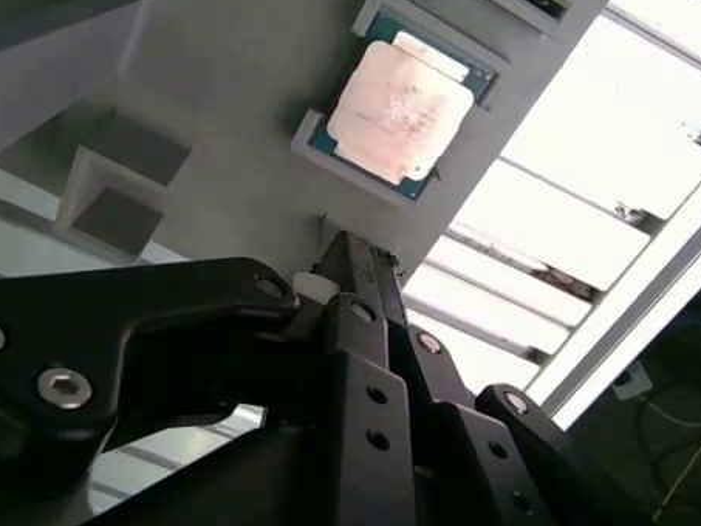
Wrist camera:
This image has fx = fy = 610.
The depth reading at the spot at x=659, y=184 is 262 mm.
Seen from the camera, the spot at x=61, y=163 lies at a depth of 251 mm.
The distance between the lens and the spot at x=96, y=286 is 88 mm.
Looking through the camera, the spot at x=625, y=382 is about 1313 mm away.
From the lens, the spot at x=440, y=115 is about 226 mm away.
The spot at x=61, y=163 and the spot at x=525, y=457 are 222 mm apart.
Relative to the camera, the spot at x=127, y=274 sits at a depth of 95 mm.
